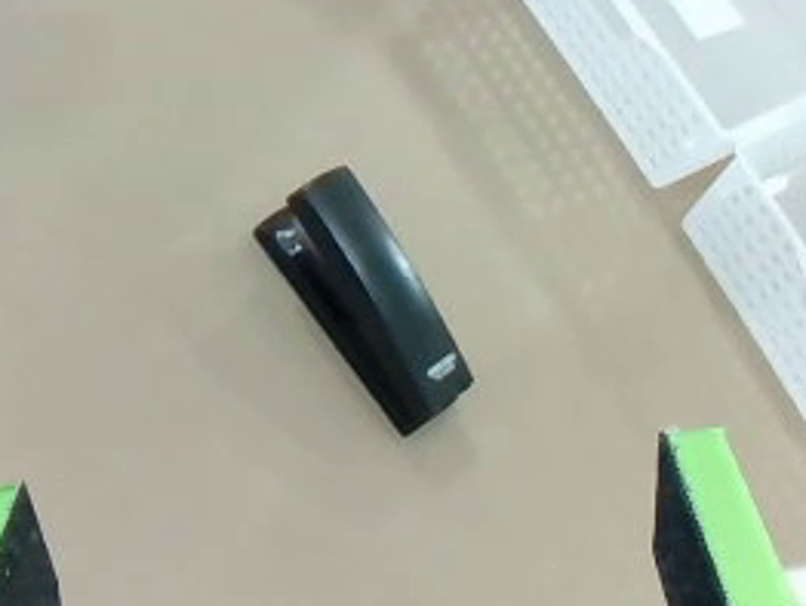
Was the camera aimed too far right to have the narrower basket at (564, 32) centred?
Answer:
No
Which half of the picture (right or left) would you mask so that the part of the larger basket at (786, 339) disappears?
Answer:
Right
